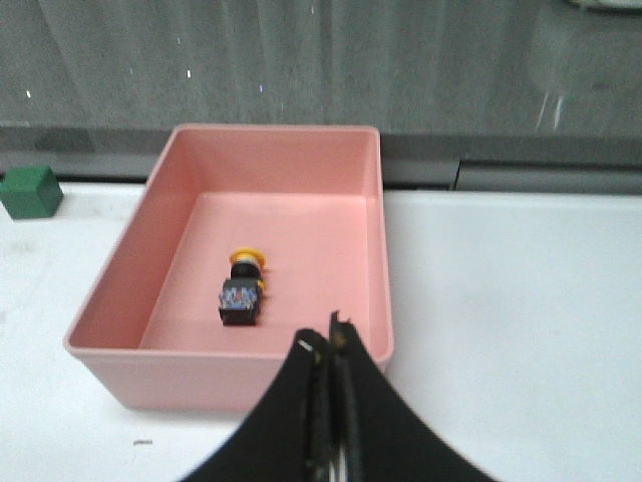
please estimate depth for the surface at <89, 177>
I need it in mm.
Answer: 666
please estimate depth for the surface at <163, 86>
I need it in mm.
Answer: 672
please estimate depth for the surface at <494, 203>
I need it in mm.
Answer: 621
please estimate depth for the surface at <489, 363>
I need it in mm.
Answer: 455
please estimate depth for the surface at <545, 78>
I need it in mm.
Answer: 679
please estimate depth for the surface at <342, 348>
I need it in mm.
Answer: 99
